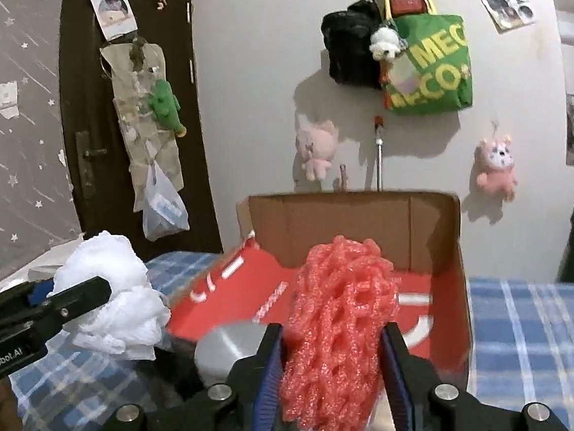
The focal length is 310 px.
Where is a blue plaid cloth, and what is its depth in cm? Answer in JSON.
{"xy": [560, 346], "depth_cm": 30.0}
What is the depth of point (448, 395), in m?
0.076
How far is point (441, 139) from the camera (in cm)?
117.6
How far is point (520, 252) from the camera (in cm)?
123.6
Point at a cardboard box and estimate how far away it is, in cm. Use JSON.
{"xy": [416, 227], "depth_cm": 47.7}
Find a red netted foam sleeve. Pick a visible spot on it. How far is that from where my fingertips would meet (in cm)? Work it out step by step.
Where the fingertips would meet: at (333, 338), depth ~ 12.9 cm
Red netted foam sleeve: at (345, 297), depth ~ 11.4 cm
Forward = object depth - fingertip depth = 11.4 - 12.9 = -1.5 cm
Right of the fingertips ~ 0.5 cm
Down from the fingertips ~ -2.0 cm
Straight-line distance = sqrt(forward**2 + right**2 + down**2) = sqrt((-1.5)**2 + 0.5**2 + (-2.0)**2) = 2.5 cm
